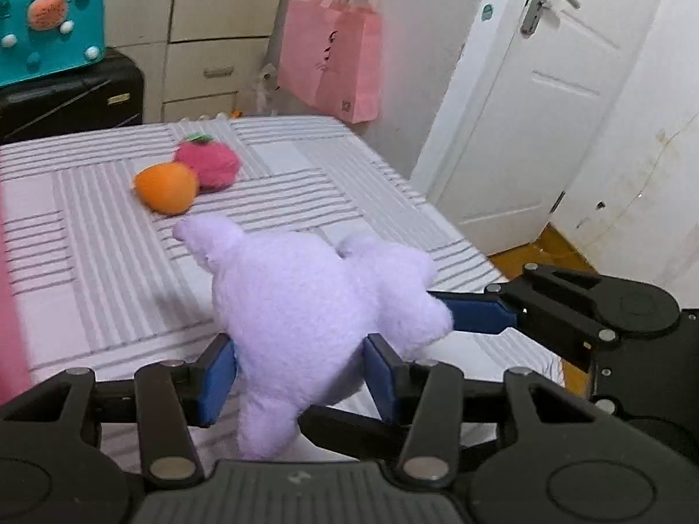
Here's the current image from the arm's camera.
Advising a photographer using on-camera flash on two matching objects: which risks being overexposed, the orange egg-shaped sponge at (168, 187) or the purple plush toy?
the purple plush toy
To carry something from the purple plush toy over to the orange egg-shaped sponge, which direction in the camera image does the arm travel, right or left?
left
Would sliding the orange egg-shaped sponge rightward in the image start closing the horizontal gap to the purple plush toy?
yes
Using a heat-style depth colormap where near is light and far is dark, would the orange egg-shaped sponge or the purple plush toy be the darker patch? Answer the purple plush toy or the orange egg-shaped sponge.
the orange egg-shaped sponge
